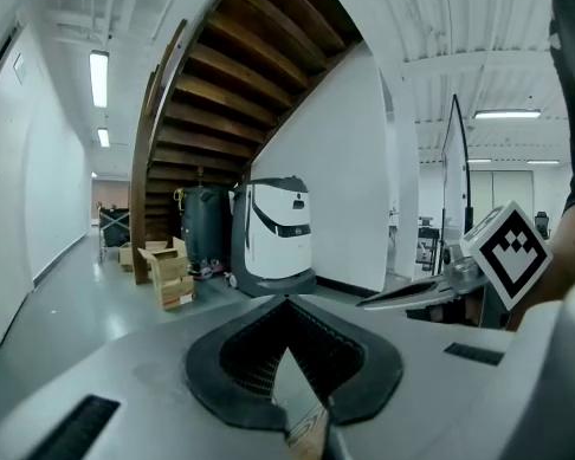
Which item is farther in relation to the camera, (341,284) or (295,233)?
(341,284)

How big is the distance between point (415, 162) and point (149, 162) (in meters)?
3.063

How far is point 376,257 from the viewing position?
1486 millimetres

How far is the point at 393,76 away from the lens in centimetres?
141.3

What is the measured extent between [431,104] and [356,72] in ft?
6.550

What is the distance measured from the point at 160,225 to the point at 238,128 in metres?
2.031

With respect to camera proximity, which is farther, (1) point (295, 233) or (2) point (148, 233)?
(2) point (148, 233)

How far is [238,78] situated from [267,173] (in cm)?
117.4

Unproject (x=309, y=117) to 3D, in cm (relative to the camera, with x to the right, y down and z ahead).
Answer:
(24.8, -122.6, 171.9)

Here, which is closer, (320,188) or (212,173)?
(320,188)

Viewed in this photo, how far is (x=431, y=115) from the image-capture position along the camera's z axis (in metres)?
2.434

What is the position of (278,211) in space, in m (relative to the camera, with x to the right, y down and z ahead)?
(-0.072, -0.153, 1.437)

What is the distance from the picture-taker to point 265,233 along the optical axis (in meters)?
1.449

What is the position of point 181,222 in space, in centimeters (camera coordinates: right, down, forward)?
(-130.5, -6.5, 201.1)

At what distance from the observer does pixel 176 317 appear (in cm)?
117.1

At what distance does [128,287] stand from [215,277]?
956 millimetres

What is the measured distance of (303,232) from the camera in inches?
63.06

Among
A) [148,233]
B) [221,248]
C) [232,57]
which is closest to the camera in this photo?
[232,57]

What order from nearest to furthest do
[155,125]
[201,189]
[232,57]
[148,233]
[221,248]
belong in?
[232,57] < [155,125] < [201,189] < [221,248] < [148,233]

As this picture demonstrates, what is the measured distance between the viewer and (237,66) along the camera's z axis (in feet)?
3.674

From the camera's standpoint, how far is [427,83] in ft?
5.307

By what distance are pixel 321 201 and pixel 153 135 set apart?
1.772 meters

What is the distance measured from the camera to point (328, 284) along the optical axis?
5.963ft
